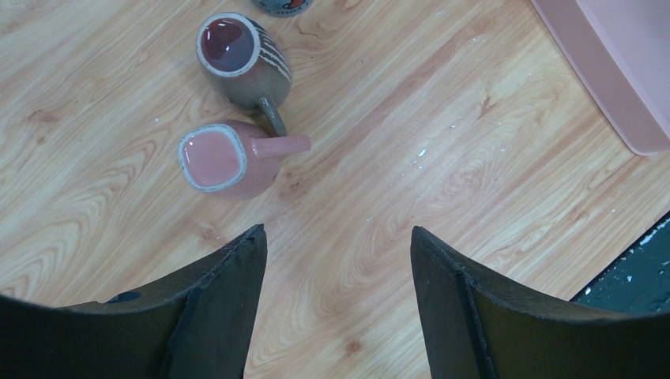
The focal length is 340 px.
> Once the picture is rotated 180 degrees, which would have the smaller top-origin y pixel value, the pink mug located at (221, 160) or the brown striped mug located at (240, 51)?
the pink mug
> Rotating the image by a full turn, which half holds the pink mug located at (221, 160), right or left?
left
